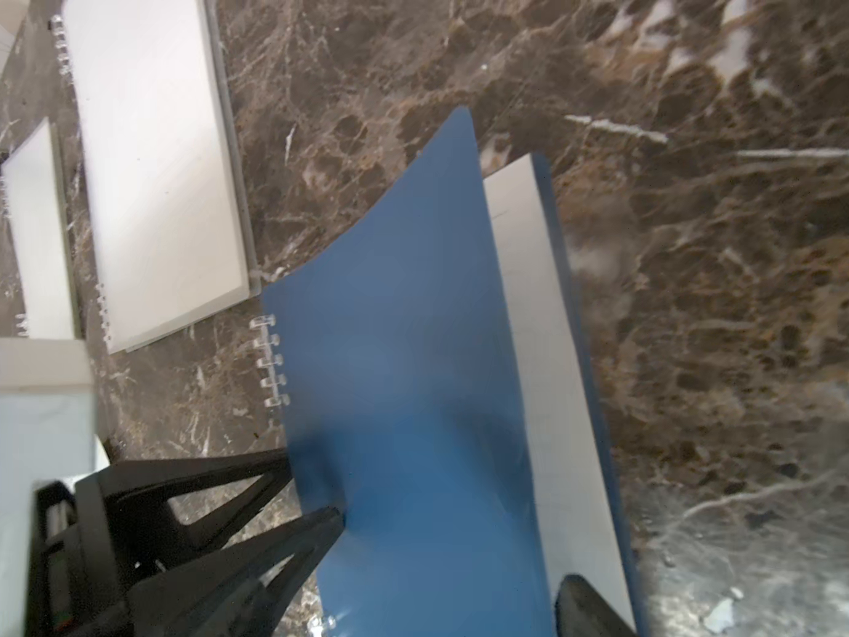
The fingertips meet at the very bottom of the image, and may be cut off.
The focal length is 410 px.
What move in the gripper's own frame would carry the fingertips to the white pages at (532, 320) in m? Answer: 0.040m to the right / 0.038m up / 0.069m forward
